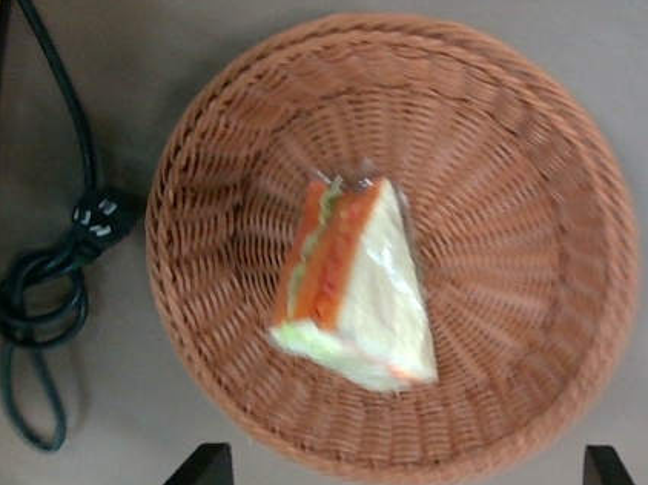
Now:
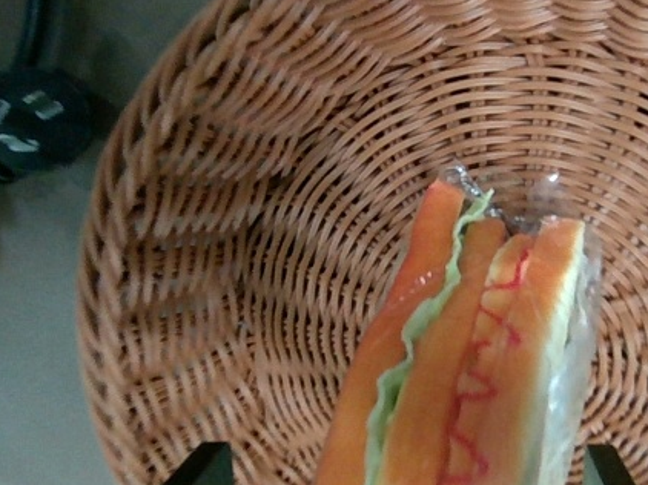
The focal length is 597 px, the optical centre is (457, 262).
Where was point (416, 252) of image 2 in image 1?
[305, 219]
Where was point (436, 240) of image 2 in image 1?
[313, 210]
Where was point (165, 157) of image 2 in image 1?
[174, 212]
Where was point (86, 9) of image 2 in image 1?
[111, 150]
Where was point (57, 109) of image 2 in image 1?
[114, 207]
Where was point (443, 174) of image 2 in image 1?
[320, 177]
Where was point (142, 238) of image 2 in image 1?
[176, 256]
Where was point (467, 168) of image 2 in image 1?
[332, 170]
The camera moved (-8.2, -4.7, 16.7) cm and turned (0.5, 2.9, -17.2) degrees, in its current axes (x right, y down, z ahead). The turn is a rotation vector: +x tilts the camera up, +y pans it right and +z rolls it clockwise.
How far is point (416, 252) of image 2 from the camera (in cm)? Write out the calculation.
In image 1: (305, 219)
Lens distortion: small
With the camera's turn undone = (305, 219) rotated by (-0.5, -2.9, 17.2) degrees = (292, 176)
Disparity in x = 292 - 416 = -124 px
Pixels from centre = 292 - 457 = -165 px
Depth = (focal length × move right - pixels from centre × move ahead) / disparity = (597 × (-8.2) - (-165) × 16.7) / (-124) = (-4895.4 - (-2755.5)) / (-124) = -2139.9 / (-124) = 17.3 cm
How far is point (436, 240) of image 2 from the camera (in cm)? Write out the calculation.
In image 1: (313, 210)
Lens distortion: small
With the camera's turn undone = (313, 210) rotated by (-0.5, -2.9, 17.2) degrees = (303, 169)
Disparity in x = 303 - 436 = -133 px
Pixels from centre = 303 - 457 = -154 px
Depth = (focal length × move right - pixels from centre × move ahead) / disparity = (597 × (-8.2) - (-154) × 16.7) / (-133) = (-4895.4 - (-2571.8)) / (-133) = -2323.6 / (-133) = 17.5 cm
